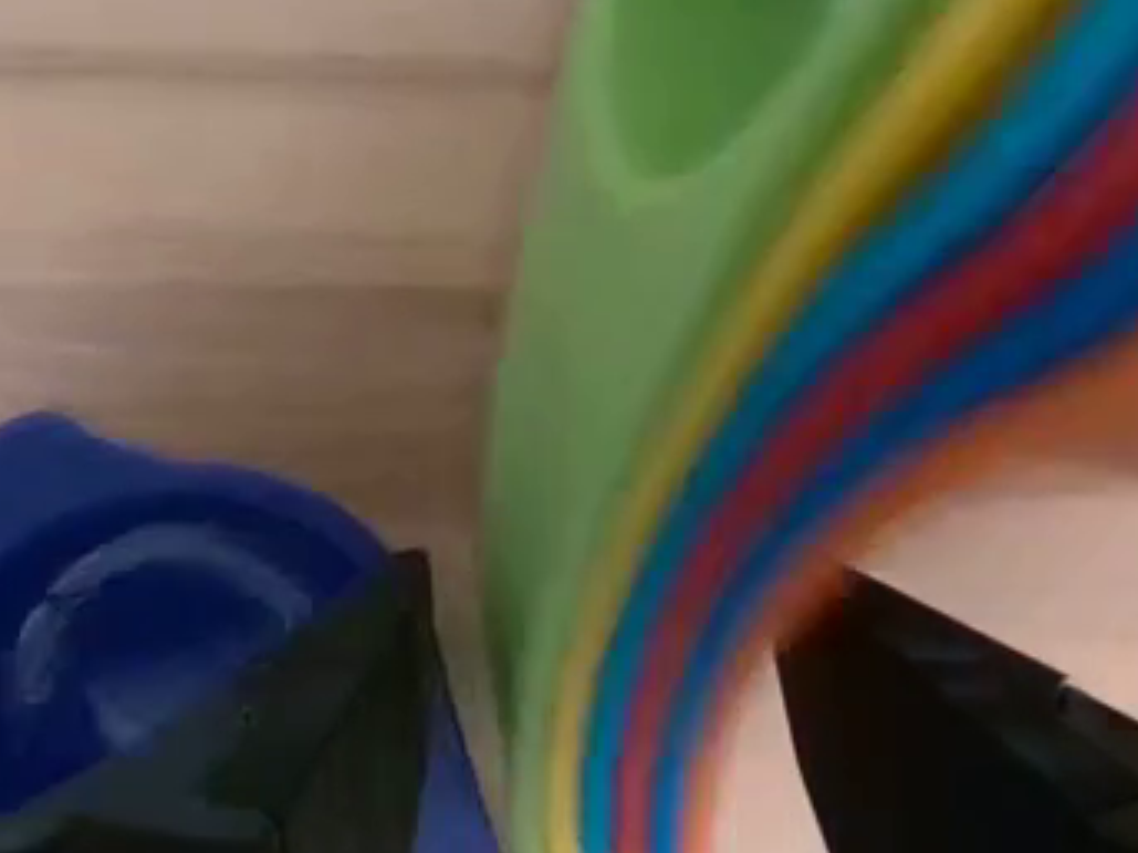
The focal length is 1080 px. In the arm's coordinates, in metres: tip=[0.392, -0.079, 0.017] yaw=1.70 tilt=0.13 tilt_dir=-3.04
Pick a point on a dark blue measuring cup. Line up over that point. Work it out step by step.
Dark blue measuring cup: at (114, 569)
Going straight down, the gripper lands at: (620, 591)
Gap right in the image ≈ -0.055 m
Gap up in the image ≈ -0.002 m
Image right, in the arm's axes = (cos(yaw), sin(yaw)) = (cos(1.70), sin(1.70)) = (-0.129, 0.992)
Image up, in the arm's axes = (-sin(yaw), cos(yaw)) = (-0.992, -0.129)
Move = gap right · image right + gap up · image up = -0.055 · (-0.129, 0.992) + (-0.002) · (-0.992, -0.129) = (0.009, -0.054) m
New position = tip + move = (0.392, -0.079) + (0.009, -0.054) = (0.401, -0.133) m
Distance to move = √(0.009² + (-0.054)²) = 0.055 m
Lined up before moving (within 0.02 m)? 0.055 ≥ 0.02, so no
